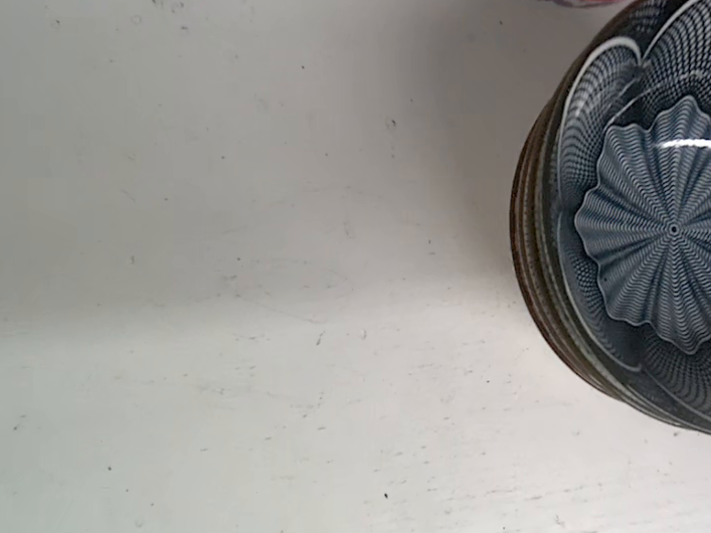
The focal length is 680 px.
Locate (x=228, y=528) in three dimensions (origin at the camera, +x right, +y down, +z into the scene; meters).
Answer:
(-0.044, 0.092, 0.263)

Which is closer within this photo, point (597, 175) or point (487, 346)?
point (597, 175)

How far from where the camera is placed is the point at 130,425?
0.267 meters

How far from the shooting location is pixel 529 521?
258 mm

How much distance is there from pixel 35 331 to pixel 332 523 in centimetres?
12.2

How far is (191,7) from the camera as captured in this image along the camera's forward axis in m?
0.277

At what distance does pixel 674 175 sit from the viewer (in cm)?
20.2

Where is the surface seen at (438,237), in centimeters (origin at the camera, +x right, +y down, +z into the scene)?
(3.4, -1.0, 26.7)

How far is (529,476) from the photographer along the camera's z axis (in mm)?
259

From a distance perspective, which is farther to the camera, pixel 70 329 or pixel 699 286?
pixel 70 329

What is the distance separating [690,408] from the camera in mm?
159

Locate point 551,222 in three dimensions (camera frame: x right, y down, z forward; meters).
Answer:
(0.049, -0.010, 0.162)

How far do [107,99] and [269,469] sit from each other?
0.138 m

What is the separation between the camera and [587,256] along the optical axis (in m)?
0.192

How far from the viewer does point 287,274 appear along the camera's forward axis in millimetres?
268

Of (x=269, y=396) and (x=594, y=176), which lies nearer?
(x=594, y=176)

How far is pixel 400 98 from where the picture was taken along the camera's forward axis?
10.69 inches

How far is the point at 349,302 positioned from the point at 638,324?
0.114m

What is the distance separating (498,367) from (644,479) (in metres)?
0.076

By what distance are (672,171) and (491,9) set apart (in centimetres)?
10.7

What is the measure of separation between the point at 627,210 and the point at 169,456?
182 mm
